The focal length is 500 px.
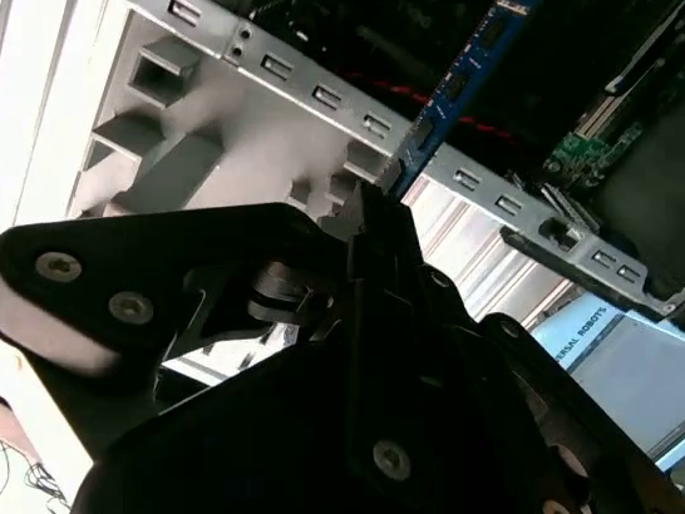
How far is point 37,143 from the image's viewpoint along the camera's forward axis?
381 millimetres

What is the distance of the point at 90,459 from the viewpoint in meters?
0.065

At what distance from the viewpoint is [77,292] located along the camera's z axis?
0.245ft

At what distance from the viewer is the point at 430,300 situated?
0.118 m

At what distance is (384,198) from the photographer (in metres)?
0.160

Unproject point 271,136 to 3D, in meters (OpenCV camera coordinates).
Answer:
(-0.052, -0.090, 0.367)

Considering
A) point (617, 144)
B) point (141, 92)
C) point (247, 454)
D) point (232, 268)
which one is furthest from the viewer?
point (617, 144)

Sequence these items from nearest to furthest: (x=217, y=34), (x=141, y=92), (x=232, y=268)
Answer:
(x=232, y=268)
(x=217, y=34)
(x=141, y=92)

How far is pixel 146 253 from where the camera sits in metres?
0.089

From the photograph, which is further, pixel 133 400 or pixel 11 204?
pixel 11 204

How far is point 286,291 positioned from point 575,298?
356 mm

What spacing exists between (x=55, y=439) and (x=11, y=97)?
15.12 inches

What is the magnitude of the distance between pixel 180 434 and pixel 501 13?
14.3 centimetres

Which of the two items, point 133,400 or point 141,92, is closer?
point 133,400

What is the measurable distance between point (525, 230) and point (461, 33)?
0.168 meters

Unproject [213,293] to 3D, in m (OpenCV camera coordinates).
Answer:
(-0.026, 0.008, 0.101)

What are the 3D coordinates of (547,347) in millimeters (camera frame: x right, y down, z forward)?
(172, 76, 416)

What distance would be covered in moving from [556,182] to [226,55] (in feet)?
0.896

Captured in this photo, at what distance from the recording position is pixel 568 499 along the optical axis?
7.3cm

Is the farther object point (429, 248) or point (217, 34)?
point (429, 248)

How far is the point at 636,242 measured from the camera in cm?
31.3

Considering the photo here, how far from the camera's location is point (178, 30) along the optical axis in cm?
18.2

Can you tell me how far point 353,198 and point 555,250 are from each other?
0.109 metres
